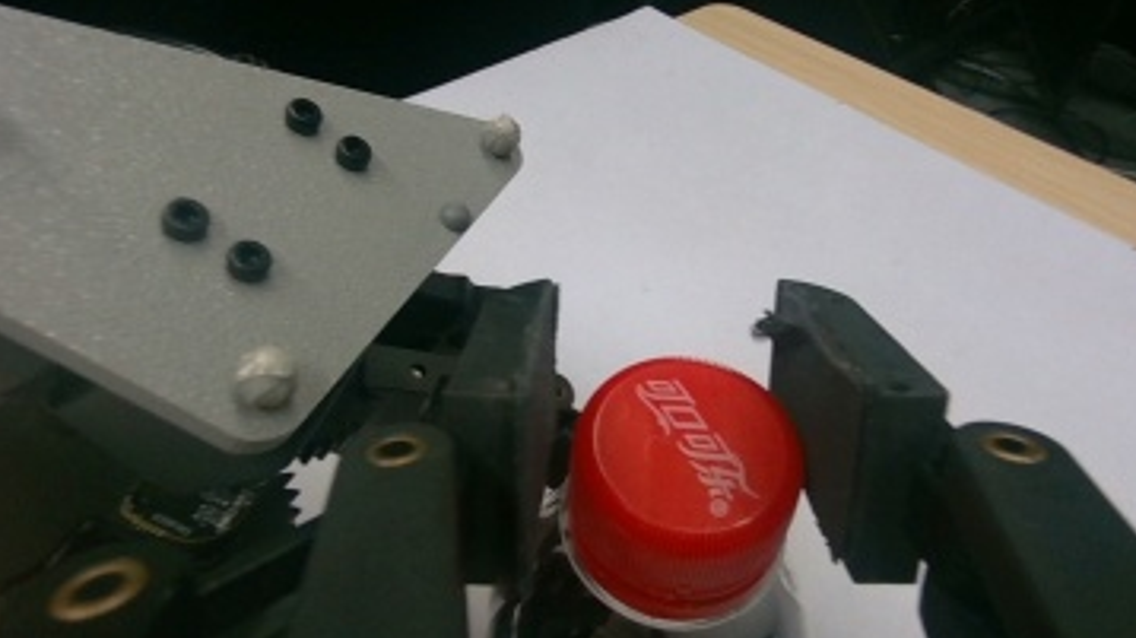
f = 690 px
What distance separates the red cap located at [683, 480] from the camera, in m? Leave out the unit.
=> 0.080
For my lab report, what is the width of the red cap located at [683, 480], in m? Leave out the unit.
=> 0.027
